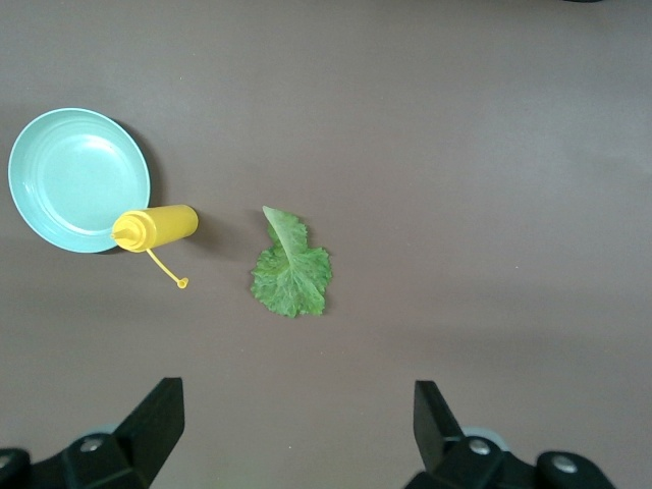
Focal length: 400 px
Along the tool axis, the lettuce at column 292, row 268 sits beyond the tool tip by 39.5 cm.
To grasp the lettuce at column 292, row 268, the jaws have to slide left.
